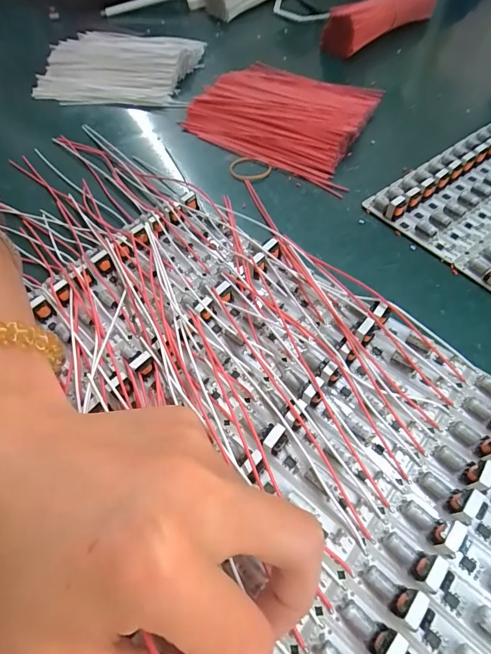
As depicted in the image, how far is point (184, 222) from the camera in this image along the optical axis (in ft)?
0.81

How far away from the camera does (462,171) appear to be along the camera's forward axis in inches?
10.43

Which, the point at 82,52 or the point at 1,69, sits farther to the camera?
the point at 1,69

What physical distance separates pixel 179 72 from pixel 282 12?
0.680 ft

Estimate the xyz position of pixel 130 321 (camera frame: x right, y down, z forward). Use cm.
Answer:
(-6.7, -0.3, 21.2)

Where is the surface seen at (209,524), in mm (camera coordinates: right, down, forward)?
(-10, 54, 99)

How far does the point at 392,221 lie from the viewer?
246 mm

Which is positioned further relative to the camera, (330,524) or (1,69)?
(1,69)

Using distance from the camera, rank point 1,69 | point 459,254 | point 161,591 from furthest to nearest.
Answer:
point 1,69 > point 459,254 > point 161,591

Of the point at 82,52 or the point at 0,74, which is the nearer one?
the point at 82,52

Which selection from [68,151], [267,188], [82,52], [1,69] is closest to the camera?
[267,188]

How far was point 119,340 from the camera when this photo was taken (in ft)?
0.68

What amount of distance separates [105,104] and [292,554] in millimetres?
410

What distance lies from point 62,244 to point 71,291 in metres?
0.05

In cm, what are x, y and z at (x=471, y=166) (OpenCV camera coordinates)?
(16.7, -11.9, 26.9)

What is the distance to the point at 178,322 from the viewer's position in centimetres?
19.4

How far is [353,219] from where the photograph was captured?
25.3cm

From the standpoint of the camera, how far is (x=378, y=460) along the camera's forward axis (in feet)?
0.55

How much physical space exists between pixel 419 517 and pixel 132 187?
278mm

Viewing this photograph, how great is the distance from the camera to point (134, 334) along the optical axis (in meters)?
0.21

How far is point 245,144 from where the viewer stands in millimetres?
310

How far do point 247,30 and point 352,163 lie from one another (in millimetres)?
289

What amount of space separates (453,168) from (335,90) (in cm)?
15.4
